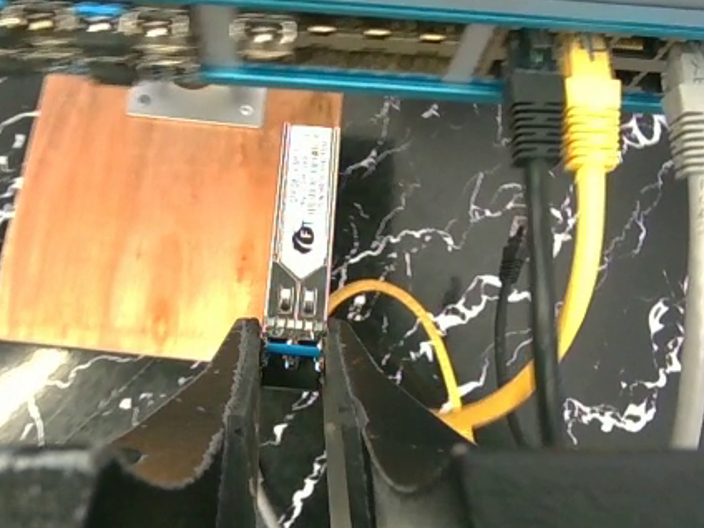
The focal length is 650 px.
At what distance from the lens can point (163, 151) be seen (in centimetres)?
46.0

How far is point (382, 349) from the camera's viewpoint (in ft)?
1.494

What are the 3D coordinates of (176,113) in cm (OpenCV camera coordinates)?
(-12.9, -11.0, 46.7)

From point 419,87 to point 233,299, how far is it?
280mm

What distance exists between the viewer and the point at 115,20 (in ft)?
0.497

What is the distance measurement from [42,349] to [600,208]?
0.380m

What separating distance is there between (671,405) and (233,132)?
1.206 ft

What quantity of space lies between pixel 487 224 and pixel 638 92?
0.304 m

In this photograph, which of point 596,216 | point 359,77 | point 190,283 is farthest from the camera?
point 190,283

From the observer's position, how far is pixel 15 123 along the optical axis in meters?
0.463

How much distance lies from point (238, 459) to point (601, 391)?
0.442m

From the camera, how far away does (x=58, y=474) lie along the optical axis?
0.033 metres

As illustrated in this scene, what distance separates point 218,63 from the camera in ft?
0.585

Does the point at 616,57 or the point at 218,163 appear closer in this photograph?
the point at 616,57

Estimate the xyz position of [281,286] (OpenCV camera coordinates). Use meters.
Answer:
(-0.015, 0.005, 0.135)

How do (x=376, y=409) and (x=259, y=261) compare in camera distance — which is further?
(x=259, y=261)

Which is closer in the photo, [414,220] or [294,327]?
[294,327]

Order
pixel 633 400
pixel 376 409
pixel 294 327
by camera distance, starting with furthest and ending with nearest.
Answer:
pixel 633 400, pixel 294 327, pixel 376 409

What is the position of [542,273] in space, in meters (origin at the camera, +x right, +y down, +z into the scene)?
(0.044, 0.002, 0.155)

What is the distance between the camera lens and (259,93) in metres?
0.481

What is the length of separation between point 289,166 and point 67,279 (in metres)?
0.338

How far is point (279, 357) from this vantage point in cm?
13.4

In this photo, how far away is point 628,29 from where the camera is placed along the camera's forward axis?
15.8 centimetres
